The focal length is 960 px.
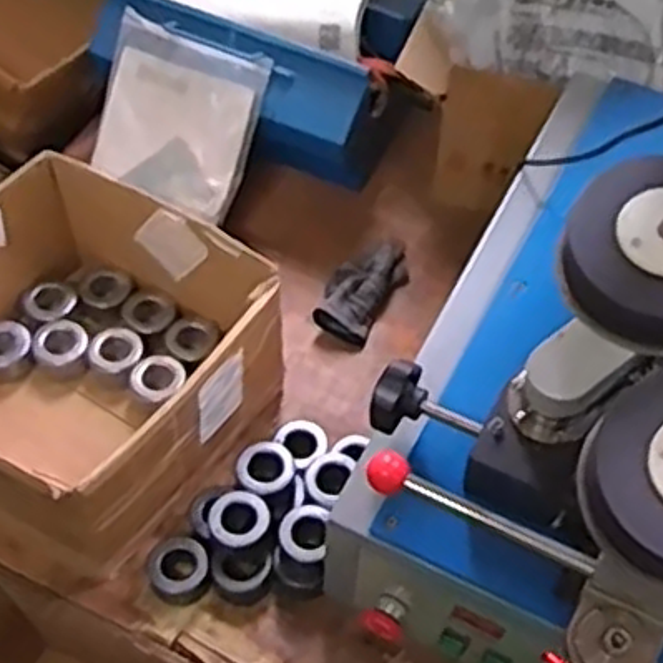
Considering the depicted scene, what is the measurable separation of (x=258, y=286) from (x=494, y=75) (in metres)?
0.407

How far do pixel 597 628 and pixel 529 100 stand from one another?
70.2cm

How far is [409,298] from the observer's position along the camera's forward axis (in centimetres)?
120.5

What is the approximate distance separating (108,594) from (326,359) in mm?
367

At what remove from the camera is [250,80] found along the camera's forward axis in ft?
3.790

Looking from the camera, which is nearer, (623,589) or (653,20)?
(623,589)

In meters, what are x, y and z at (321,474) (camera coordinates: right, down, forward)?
(-0.010, 0.145, 0.958)

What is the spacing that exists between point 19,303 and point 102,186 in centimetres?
16.6

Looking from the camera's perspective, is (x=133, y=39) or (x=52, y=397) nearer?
(x=52, y=397)

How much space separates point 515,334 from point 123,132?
0.575m

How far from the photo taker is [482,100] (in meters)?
1.181

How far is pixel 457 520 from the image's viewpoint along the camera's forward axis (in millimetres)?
772

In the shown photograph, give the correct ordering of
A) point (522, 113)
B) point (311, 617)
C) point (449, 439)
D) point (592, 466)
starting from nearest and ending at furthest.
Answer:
point (592, 466)
point (449, 439)
point (311, 617)
point (522, 113)

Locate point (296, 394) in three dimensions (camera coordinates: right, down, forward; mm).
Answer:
(-40, 74, 1096)

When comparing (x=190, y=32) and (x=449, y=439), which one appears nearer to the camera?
(x=449, y=439)

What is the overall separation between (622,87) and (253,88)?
0.412 meters

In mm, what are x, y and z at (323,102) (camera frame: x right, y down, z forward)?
(-9, -259, 1138)

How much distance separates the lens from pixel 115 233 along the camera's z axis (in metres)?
1.103

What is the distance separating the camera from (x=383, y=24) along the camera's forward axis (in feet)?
3.898

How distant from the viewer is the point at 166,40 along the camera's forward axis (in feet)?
3.872

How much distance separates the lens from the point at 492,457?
0.751 metres

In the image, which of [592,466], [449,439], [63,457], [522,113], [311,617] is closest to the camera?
[592,466]

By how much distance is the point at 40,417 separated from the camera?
41.90 inches
